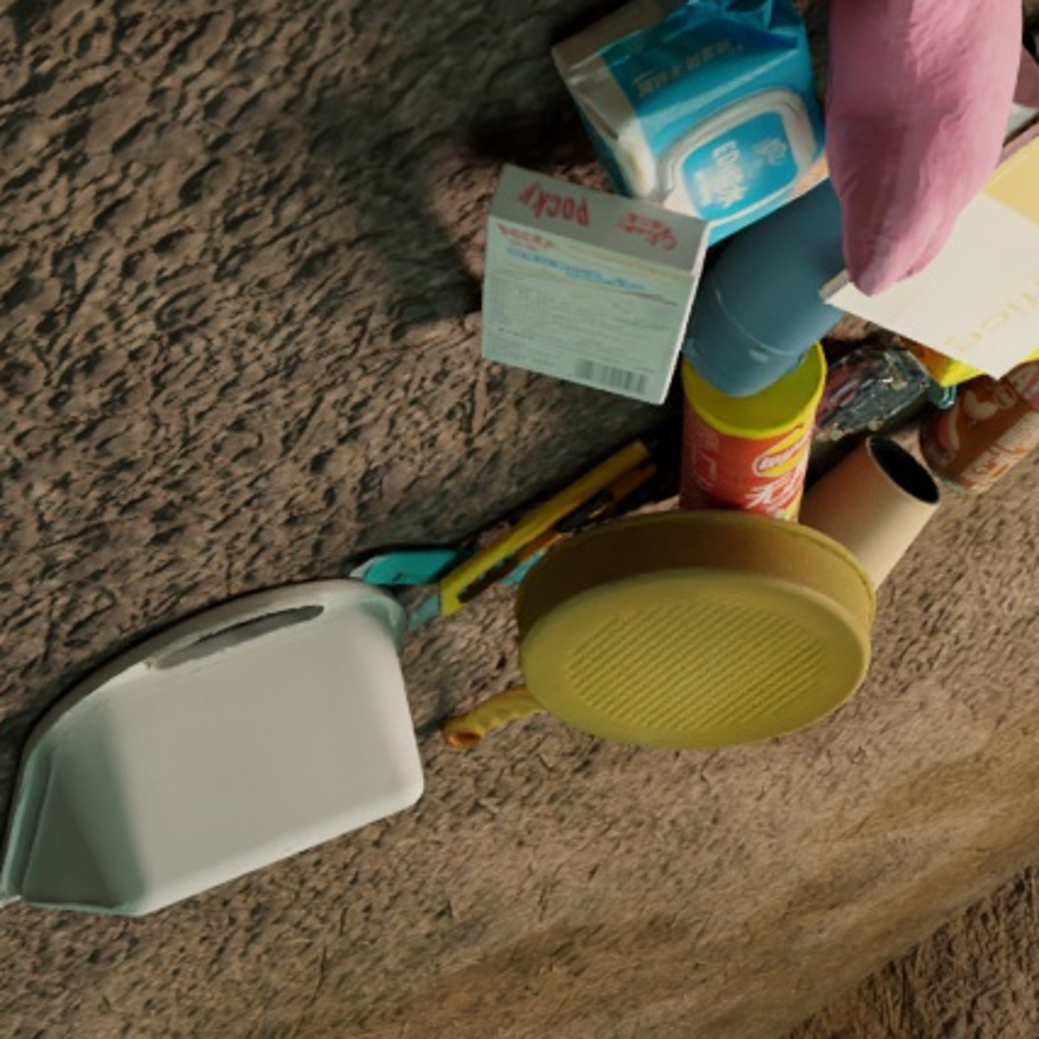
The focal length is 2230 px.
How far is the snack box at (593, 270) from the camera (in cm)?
92.1
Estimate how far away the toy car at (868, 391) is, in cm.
125.3
